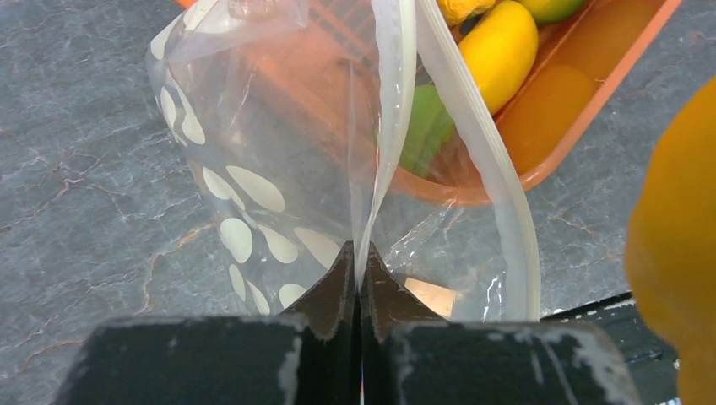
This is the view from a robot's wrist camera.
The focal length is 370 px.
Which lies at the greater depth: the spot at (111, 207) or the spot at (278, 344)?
the spot at (111, 207)
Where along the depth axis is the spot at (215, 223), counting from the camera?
319 mm
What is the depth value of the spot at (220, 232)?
320 mm
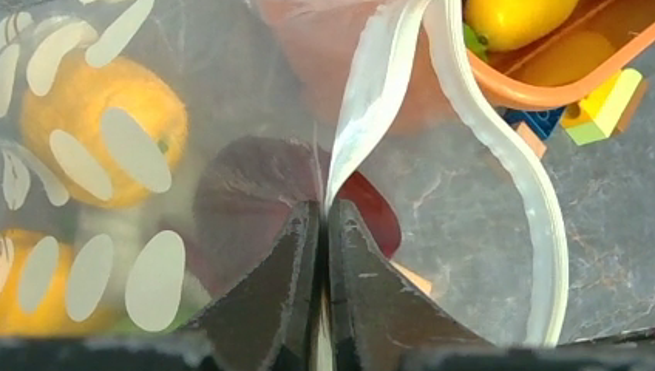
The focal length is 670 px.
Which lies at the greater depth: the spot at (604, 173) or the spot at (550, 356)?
the spot at (604, 173)
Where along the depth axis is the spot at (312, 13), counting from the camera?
158 mm
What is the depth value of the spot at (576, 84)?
316 mm
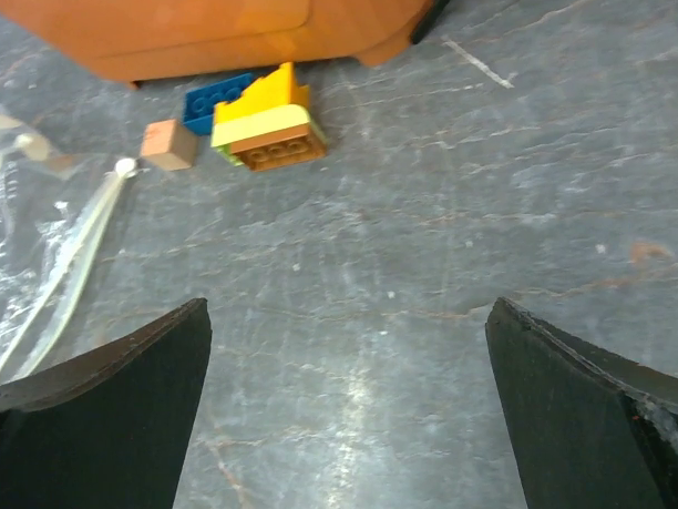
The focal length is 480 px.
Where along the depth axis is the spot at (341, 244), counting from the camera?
324 mm
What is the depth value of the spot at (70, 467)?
76 mm
